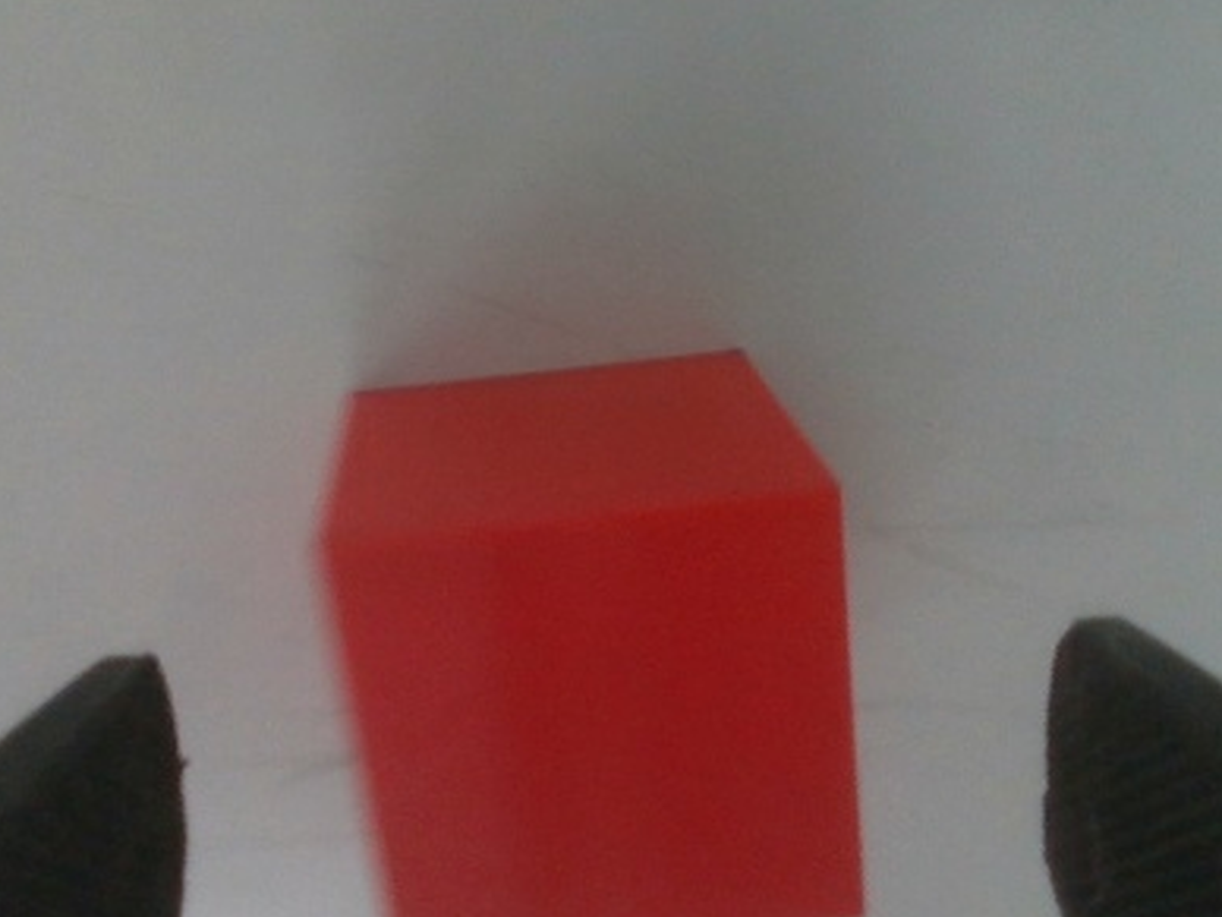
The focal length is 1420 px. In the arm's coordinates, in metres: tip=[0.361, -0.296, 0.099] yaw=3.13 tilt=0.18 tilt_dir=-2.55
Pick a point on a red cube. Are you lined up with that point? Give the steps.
Red cube: pixel (581, 540)
Going straight down, the gripper lands at: (597, 654)
Offset right in the image ≈ -0.001 m
Offset up in the image ≈ 0.012 m
Image right, in the arm's axes = (cos(yaw), sin(yaw)) = (cos(3.13), sin(3.13)) = (-1.000, 0.012)
Image up, in the arm's axes = (-sin(yaw), cos(yaw)) = (-0.012, -1.000)
Move = offset right × image right + offset up × image up = -0.001 × (-1.000, 0.012) + 0.012 × (-0.012, -1.000) = (0.001, -0.012) m
Target = tip + move = (0.361, -0.296) + (0.001, -0.012) = (0.362, -0.308) m
Distance to move = √(0.001² + (-0.012)²) = 0.012 m
Lined up (within 0.02 m)? 0.012 < 0.02, so yes
